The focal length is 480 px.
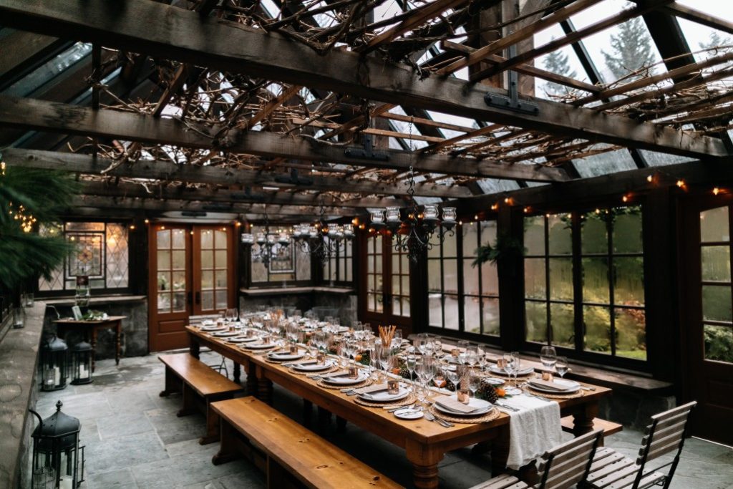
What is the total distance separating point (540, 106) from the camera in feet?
9.77

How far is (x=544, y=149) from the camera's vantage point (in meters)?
4.74

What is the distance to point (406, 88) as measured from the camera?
2.45 meters

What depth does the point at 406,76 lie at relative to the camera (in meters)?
2.46

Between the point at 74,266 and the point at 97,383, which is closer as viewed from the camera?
the point at 97,383

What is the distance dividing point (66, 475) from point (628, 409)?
4892 mm

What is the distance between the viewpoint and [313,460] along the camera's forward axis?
9.84 feet

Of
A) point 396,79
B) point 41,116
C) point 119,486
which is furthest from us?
point 119,486

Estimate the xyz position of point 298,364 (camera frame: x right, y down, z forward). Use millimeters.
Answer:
(-566, 999, 4000)

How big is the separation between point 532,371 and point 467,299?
3.40 metres

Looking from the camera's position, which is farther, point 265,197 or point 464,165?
point 265,197

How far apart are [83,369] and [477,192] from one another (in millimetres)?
6294

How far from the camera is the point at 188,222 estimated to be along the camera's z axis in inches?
373

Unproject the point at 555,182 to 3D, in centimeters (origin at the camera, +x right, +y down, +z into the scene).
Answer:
(222, -72, 563)

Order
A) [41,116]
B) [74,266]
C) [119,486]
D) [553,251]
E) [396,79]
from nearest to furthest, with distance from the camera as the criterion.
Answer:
[396,79]
[41,116]
[119,486]
[553,251]
[74,266]

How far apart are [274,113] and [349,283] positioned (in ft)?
21.7

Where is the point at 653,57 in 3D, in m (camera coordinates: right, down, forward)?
(2.25, -1.46, 3.74)

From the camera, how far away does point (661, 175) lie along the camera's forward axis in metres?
4.72

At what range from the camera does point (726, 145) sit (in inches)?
166

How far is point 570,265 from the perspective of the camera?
5676mm

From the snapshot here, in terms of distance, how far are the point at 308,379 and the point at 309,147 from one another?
1855 millimetres

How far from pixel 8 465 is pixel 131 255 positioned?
323 inches
